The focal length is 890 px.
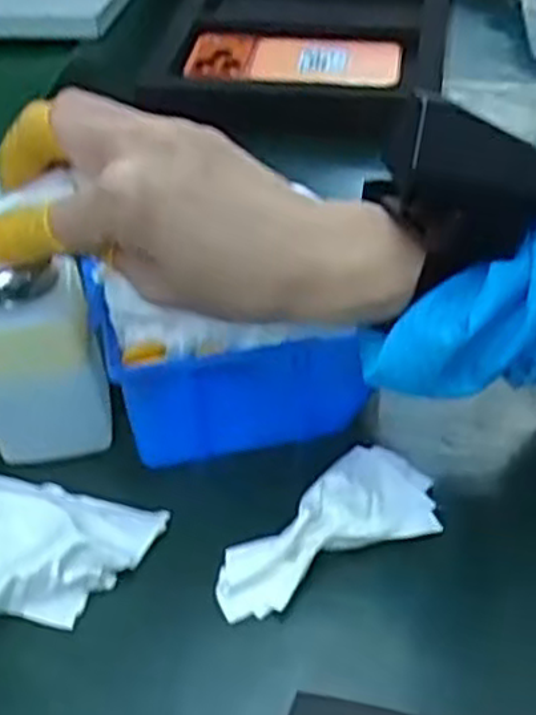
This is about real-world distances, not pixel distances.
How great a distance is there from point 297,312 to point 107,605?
0.468 ft

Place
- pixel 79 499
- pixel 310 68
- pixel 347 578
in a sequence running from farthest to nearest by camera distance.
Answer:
pixel 310 68 → pixel 79 499 → pixel 347 578

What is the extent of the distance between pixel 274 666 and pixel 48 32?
60.3 cm

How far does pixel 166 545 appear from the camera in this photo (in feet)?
1.256

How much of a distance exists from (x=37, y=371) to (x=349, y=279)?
0.470ft

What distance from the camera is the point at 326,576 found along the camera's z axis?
0.365 metres

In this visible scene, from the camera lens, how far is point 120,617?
14.01 inches

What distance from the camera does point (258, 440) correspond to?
1.387ft

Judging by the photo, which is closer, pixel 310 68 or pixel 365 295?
pixel 365 295

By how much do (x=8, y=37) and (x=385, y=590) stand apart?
0.610 m

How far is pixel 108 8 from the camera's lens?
77.6 cm

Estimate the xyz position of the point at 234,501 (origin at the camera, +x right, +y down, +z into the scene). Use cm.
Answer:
(-1.5, 6.6, 40.3)

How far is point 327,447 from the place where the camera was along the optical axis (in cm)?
42.4

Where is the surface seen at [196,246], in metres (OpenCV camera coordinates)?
(-0.025, -0.038, 0.328)

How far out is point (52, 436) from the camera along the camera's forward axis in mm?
414

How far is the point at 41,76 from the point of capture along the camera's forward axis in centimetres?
84.2

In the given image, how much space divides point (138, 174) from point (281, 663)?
0.186 metres

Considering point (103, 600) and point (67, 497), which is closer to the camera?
point (103, 600)

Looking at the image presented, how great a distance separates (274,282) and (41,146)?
0.098 metres

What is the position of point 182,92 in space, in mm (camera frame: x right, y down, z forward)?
(-56, -177, 647)

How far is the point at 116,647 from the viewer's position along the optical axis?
1.129ft

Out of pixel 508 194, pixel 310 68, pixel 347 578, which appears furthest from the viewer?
pixel 310 68
